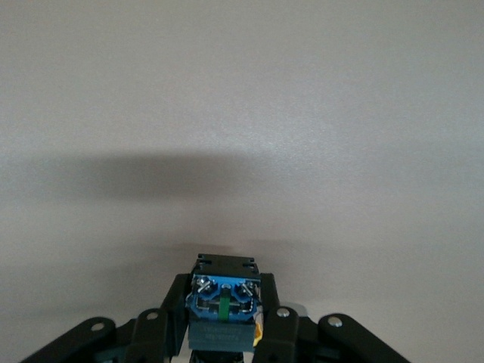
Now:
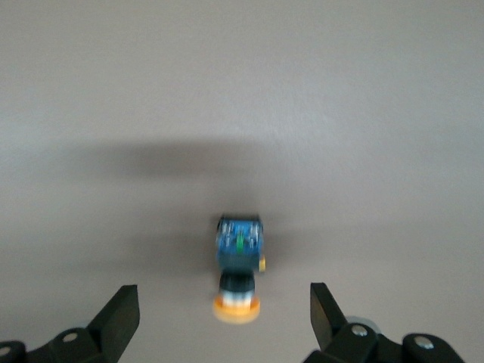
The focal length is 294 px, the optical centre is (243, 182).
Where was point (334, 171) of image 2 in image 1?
[334, 189]
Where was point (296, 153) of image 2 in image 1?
[288, 167]
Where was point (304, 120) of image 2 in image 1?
[297, 127]
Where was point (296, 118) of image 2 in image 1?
[288, 124]
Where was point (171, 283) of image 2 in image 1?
hidden
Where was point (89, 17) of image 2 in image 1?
out of view
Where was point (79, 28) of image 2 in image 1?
out of view
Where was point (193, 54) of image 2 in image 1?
[161, 43]
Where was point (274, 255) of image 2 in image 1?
hidden
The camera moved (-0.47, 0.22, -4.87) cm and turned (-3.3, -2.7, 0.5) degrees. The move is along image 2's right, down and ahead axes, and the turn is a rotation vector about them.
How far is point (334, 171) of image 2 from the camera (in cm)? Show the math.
Match in image 1: (334, 189)
Lens distortion: small
With the camera's turn undone = (334, 189) rotated by (3.3, 2.7, -0.5) degrees = (349, 171)
Shift in x = 349 − 334 = 15 px
Pixels from centre = 349 − 243 = 106 px
Depth = (focal length × move right − pixels from centre × move ahead) ÷ shift = (294 × (-0.47) − 106 × (-4.87)) ÷ 15 = (-138.18 − (-516.22)) ÷ 15 = 378.04 ÷ 15 = 25.2 cm
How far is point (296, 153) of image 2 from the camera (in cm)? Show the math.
Match in image 1: (288, 167)
Lens distortion: small
With the camera's turn undone = (288, 167) rotated by (3.3, 2.7, -0.5) degrees = (302, 149)
Shift in x = 302 − 296 = 6 px, too small to triangulate
Depth ≈ 24.6 cm
